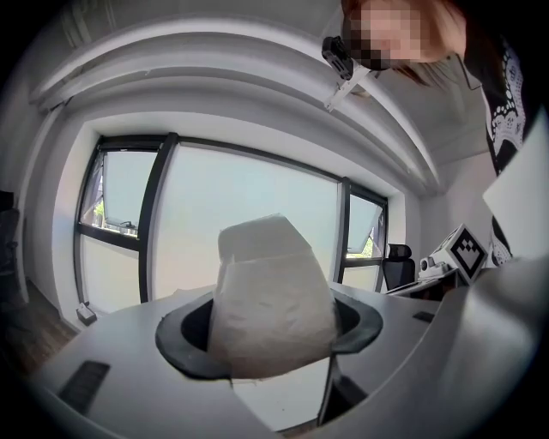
Question: How far does the camera sit from the surface at (181, 133) in centimetres? Return JSON.
Answer: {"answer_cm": 77.4}

Question: Which is at less depth: the surface at (175, 250) or the surface at (300, 213)? Return JSON.
Answer: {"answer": "surface at (175, 250)"}

Question: Give the depth of the surface at (337, 254) relative to the camera. (Unit: centimetres) Return JSON.
Answer: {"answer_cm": 117.4}

Question: Judging from the image, how far is the surface at (300, 213) from the surface at (160, 171) in centimetres? Return JSON.
Answer: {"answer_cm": 118.1}

Question: i need the depth for the surface at (170, 264)
(Unit: centimetres) Return JSON.
Answer: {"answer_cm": 80.6}

